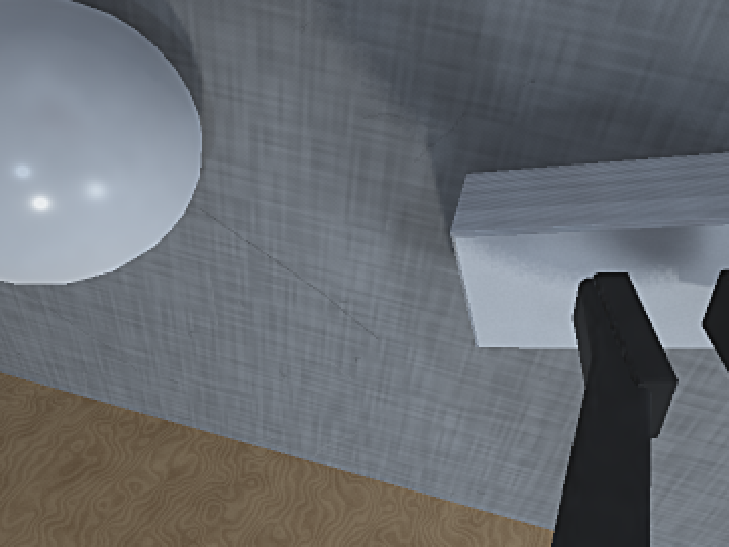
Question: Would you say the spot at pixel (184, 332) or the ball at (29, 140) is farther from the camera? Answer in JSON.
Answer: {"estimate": "spot at pixel (184, 332)"}

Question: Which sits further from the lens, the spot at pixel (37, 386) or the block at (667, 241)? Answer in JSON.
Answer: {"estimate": "spot at pixel (37, 386)"}

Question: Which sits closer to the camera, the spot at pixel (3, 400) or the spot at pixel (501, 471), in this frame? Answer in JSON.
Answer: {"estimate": "spot at pixel (501, 471)"}

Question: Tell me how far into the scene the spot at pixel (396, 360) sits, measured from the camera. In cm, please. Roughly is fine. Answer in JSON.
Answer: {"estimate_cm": 21}

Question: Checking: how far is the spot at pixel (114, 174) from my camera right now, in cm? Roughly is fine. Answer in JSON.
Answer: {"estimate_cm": 12}

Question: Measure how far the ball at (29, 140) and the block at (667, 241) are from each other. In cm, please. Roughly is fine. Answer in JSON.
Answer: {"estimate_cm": 13}

